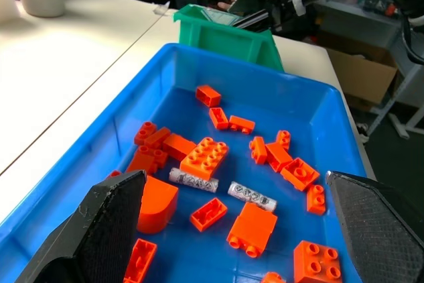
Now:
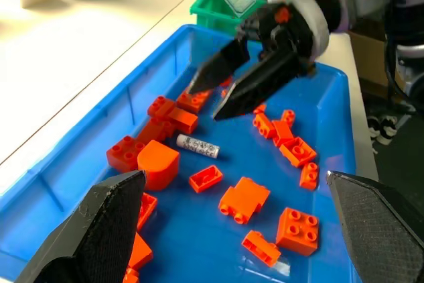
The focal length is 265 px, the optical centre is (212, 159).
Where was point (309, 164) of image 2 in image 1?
[315, 187]
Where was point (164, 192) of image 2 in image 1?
[164, 235]
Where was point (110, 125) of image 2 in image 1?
[95, 161]
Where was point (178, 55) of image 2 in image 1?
[163, 76]
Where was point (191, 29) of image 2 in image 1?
[175, 48]
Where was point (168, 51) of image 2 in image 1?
[153, 73]
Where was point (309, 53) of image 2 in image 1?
moved
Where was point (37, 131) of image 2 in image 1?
[3, 172]
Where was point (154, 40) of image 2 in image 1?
[133, 61]
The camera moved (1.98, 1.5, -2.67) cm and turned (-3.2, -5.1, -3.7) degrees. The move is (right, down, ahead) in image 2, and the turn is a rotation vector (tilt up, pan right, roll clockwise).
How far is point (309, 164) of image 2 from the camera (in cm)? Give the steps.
Same point in image 1: (315, 187)
Lens distortion: small
Without the rotation = (315, 187) rotated by (3.2, 5.1, 3.7) degrees = (341, 180)
Shift in x = 341 - 309 = 32 px
Pixels from centre = 341 - 212 = 129 px
Depth = (focal length · move right - pixels from centre · move ahead) / shift = (265 · 1.98 - 129 · (-2.67)) / 32 = (524.7 - (-344.43)) / 32 = 869.13 / 32 = 27.2 cm
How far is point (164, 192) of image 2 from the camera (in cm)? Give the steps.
Same point in image 1: (164, 235)
Lens distortion: small
Without the rotation = (164, 235) rotated by (3.2, 5.1, 3.7) degrees = (184, 216)
Shift in y = 216 - 192 = 24 px
Pixels from centre = 216 - 159 = 57 px
Depth = (focal length · move down - pixels from centre · move ahead) / shift = (265 · 1.5 - 57 · (-2.67)) / 24 = (397.5 - (-152.19)) / 24 = 549.69 / 24 = 22.9 cm
